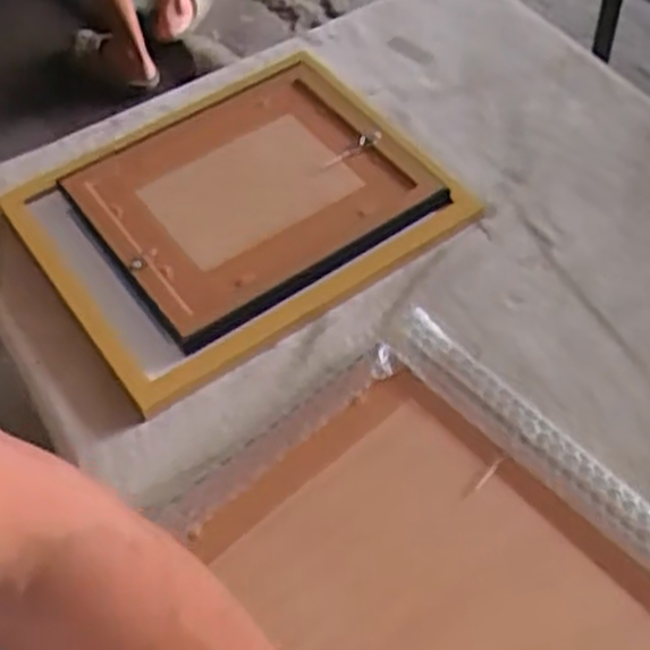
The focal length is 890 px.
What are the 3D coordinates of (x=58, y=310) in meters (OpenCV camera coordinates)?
(-0.211, -0.012, 0.711)

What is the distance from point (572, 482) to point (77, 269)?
0.428m

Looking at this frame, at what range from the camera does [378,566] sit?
1.873ft

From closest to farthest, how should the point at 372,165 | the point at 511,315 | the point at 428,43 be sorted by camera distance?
the point at 511,315 < the point at 372,165 < the point at 428,43

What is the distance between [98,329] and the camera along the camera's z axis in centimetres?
69.5

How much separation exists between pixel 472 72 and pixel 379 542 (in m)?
0.480

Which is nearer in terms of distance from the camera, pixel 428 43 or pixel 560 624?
pixel 560 624

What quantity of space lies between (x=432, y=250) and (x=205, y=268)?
7.37 inches

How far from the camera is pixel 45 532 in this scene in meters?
0.302

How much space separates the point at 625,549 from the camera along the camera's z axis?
555 mm

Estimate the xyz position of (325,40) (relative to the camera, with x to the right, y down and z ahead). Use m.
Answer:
(0.000, -0.293, 0.917)

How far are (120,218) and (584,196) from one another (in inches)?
15.64

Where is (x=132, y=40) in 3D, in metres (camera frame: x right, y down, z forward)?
(-0.441, -0.652, 2.055)

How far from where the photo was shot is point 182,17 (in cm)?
214.7

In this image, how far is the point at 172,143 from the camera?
0.820 meters

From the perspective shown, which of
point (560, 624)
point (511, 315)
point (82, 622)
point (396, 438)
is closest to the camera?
point (82, 622)

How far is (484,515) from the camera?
1.919ft

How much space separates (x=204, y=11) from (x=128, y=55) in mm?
214

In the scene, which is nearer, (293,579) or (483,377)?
(293,579)

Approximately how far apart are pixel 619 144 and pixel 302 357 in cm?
35.2

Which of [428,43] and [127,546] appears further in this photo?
[428,43]

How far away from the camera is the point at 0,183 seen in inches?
32.28

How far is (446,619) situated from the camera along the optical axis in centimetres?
54.7
